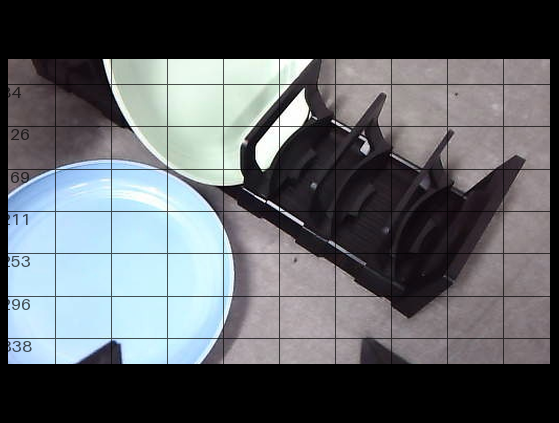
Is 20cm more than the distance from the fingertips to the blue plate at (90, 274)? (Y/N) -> N
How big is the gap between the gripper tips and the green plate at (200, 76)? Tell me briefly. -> That's about 29.4cm.
